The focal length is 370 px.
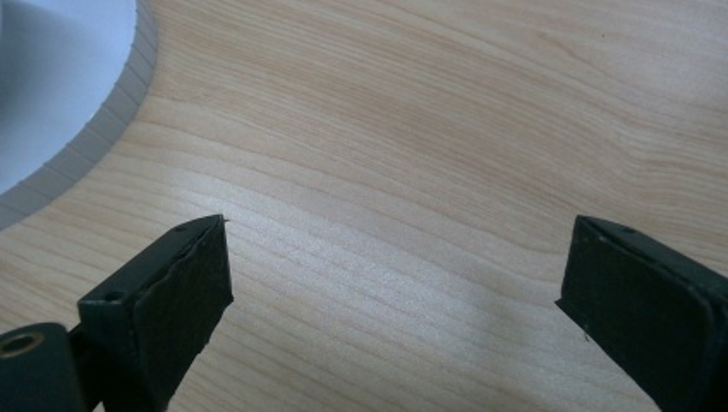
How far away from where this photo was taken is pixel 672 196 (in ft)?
0.45

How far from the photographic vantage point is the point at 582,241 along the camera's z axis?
3.33 inches

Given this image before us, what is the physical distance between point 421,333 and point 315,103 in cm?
9.9

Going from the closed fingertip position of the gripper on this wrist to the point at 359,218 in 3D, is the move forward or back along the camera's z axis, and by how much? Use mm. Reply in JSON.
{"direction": "forward", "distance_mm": 24}

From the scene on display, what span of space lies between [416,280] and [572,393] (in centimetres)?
5.8

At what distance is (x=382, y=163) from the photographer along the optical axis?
0.14m

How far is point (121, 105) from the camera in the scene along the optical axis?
15.0 cm

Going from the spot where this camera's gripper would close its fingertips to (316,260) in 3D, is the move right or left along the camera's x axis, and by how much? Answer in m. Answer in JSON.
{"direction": "left", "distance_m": 0.025}

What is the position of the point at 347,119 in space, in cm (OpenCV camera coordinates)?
(-0.6, -3.5, 15.3)

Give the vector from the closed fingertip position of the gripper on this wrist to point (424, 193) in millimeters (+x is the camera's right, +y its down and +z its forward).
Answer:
(14, -11, 27)

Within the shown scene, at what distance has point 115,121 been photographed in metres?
0.15

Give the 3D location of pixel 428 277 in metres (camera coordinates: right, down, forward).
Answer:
(0.022, 0.025, 0.128)

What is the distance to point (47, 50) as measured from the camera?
0.510ft

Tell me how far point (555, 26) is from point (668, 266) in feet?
0.46

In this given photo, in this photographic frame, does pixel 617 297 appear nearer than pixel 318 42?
Yes

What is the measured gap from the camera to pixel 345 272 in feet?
0.43

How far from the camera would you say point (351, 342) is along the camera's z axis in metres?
0.12

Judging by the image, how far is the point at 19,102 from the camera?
5.78 inches

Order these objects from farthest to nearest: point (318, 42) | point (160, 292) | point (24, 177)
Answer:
point (318, 42), point (24, 177), point (160, 292)

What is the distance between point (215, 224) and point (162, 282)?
0.02 meters

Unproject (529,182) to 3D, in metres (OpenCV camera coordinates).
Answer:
(0.063, -0.009, 0.140)

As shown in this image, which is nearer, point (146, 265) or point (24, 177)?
point (146, 265)

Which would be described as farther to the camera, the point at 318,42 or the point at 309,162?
the point at 318,42

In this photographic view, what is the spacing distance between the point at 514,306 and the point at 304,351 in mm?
71

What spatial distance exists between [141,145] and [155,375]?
0.387 ft

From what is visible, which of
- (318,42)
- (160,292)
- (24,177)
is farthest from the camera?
(318,42)

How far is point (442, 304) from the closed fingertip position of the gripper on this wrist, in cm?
3.4
